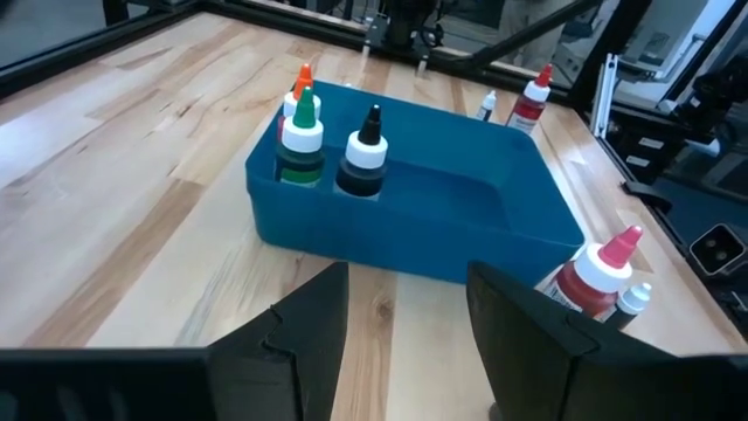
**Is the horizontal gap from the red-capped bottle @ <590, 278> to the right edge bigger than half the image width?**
No.

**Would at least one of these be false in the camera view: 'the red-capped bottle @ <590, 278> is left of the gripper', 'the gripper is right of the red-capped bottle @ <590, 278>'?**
Yes.

